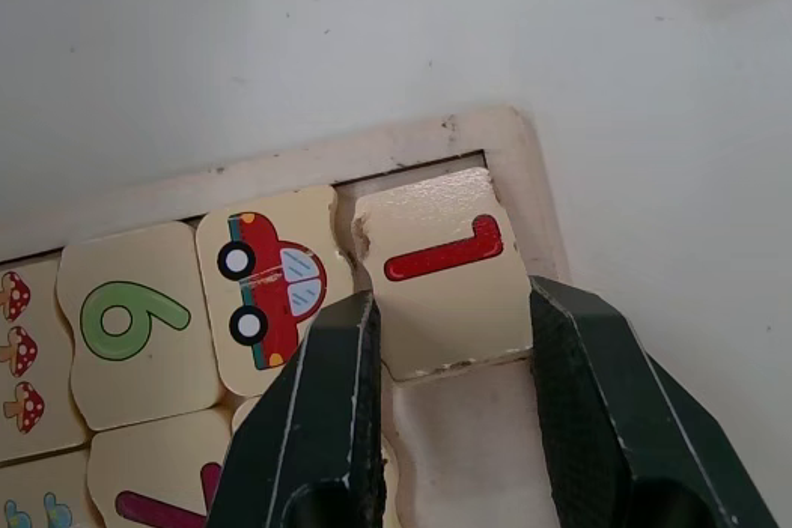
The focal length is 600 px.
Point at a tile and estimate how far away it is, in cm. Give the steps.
Pixel: (130, 291)
Edge pixels: (119, 235), (152, 418)
Span in the image = sqrt((152 - 119)**2 + (418 - 235)**2) = 186 px
Real span ~ 3.6 cm
Distance from the camera = focal length * real span / span in the image = 600 * 3.6 / 186 = 11.6 cm
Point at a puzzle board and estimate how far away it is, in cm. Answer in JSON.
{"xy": [434, 418], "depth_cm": 10.7}
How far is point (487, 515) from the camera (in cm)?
10.5
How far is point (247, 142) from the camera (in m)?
0.117
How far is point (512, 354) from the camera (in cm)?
9.9
